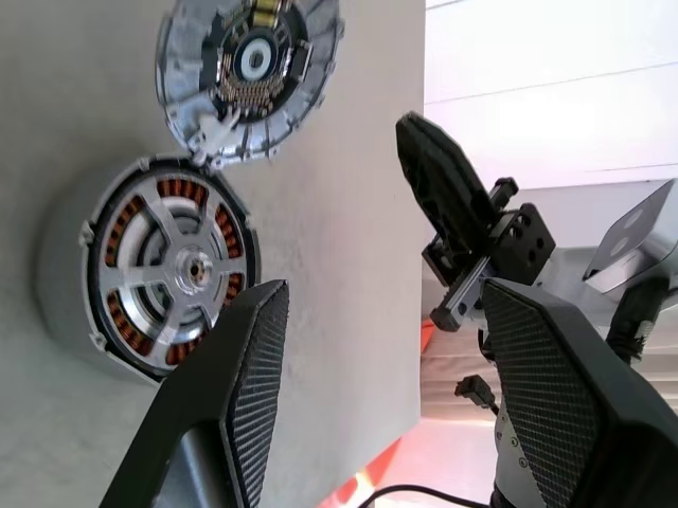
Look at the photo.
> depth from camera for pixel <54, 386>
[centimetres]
About 16.1 centimetres
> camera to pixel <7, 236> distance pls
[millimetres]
About 141 millimetres
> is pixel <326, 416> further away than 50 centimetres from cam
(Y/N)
N
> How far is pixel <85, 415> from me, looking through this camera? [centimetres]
About 17.2 centimetres
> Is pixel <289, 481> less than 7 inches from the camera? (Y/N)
N
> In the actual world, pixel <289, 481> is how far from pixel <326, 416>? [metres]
About 0.070 metres
